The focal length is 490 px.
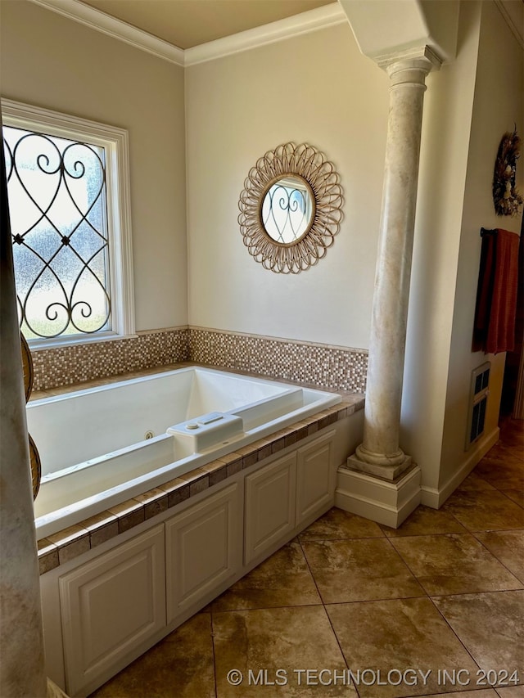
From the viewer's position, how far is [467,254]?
2752mm

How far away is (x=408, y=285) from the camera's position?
2.64 m

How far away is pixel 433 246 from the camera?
8.84 feet

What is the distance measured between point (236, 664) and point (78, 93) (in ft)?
10.0

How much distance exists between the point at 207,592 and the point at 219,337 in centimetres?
204

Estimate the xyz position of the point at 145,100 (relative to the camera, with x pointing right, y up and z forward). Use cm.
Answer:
(-79, 168, 331)

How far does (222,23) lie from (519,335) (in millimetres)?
3493

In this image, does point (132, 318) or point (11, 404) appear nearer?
point (11, 404)

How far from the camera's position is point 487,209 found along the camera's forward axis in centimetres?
295

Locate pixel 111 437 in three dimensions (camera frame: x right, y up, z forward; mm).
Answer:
(-901, -530, 2945)

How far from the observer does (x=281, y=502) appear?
7.91 ft

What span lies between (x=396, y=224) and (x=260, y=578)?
1.86 metres

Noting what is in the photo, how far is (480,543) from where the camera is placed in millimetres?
2547

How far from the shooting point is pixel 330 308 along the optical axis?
3182mm

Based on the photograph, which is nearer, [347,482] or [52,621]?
[52,621]

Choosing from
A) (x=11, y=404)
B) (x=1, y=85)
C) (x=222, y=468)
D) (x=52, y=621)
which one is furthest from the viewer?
(x=1, y=85)

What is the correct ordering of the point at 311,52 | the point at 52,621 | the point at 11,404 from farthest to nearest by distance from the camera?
the point at 311,52 → the point at 52,621 → the point at 11,404

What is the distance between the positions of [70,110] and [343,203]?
67.2 inches

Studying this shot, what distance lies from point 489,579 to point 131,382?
2.25 meters

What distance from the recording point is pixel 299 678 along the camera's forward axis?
1.72 meters

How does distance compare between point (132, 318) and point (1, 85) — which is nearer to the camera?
point (1, 85)

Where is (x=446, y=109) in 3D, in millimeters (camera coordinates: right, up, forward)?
(970, 1261, 2580)

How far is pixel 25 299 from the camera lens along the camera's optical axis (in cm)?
287
